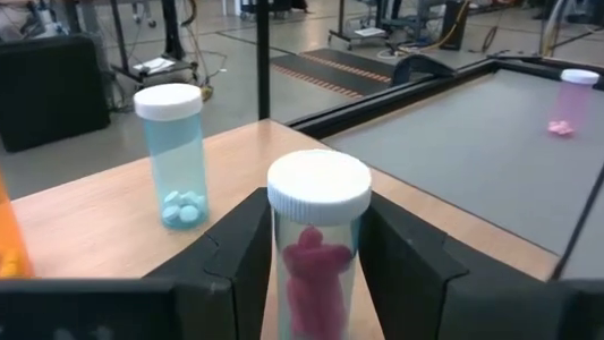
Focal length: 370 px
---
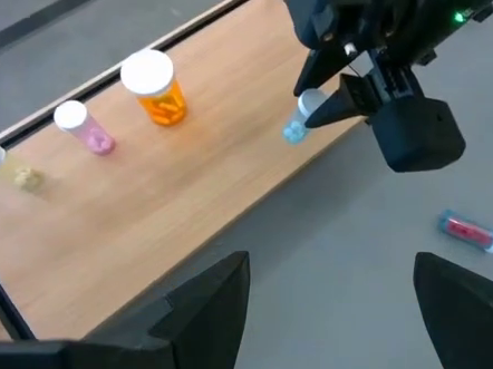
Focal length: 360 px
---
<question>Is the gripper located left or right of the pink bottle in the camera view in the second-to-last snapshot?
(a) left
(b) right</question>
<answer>a</answer>
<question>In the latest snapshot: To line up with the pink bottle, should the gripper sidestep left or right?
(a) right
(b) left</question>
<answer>b</answer>
